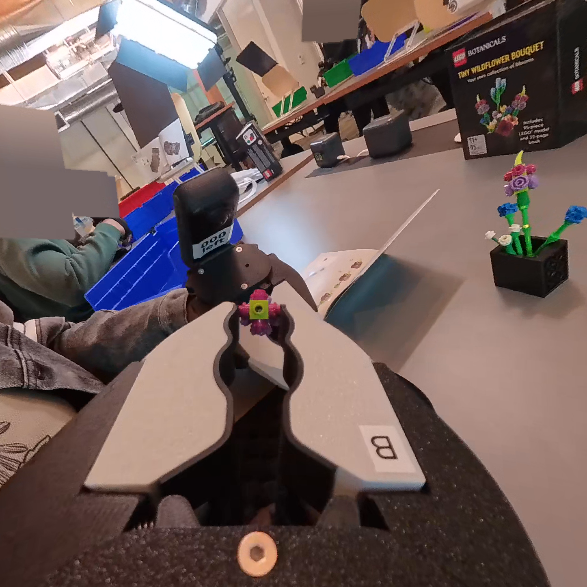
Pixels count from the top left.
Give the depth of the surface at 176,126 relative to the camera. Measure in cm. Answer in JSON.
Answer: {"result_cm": 123.5}
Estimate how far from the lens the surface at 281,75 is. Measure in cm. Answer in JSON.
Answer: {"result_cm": 277.3}
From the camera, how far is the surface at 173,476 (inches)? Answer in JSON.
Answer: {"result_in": 2.3}
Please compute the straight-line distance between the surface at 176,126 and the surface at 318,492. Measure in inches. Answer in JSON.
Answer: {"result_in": 55.3}
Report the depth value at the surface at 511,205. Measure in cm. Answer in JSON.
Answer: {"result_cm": 26.0}
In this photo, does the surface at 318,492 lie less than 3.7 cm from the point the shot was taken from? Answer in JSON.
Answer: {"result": false}
